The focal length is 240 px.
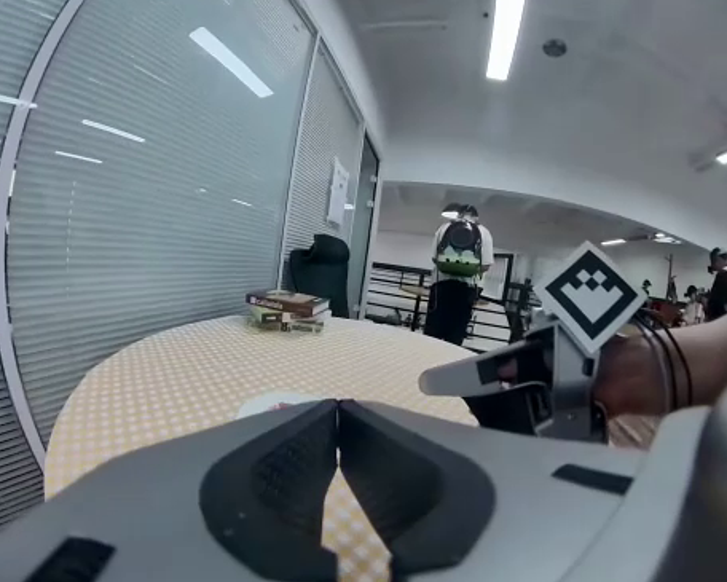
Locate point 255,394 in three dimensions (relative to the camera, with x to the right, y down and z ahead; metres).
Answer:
(-0.179, 0.179, 0.366)

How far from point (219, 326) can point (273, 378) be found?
33.6 cm

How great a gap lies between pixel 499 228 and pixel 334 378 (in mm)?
4285

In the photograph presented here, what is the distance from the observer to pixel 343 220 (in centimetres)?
199.8

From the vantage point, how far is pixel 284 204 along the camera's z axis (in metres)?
1.14

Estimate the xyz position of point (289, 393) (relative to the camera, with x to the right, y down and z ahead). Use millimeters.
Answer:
(-122, 175, 379)

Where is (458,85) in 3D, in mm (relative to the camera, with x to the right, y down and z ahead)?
(1300, -2595, 2459)

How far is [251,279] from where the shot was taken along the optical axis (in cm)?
99.9

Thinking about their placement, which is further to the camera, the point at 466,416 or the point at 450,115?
the point at 450,115

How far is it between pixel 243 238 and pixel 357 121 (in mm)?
1775

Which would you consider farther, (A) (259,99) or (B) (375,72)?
(B) (375,72)

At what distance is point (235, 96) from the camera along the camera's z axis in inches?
26.23

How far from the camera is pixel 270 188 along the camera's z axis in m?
1.01

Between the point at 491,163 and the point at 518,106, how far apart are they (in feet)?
2.87

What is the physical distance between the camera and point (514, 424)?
0.610ft

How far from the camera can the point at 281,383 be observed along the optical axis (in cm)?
41.8

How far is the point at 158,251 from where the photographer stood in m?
0.55

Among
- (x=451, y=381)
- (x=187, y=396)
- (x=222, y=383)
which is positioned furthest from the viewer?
(x=222, y=383)

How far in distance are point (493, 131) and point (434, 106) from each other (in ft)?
2.75

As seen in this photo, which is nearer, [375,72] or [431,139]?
[375,72]

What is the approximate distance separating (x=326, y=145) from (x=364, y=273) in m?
1.86

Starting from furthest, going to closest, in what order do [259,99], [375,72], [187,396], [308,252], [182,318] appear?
1. [375,72]
2. [308,252]
3. [259,99]
4. [182,318]
5. [187,396]

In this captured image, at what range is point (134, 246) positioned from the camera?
0.47m
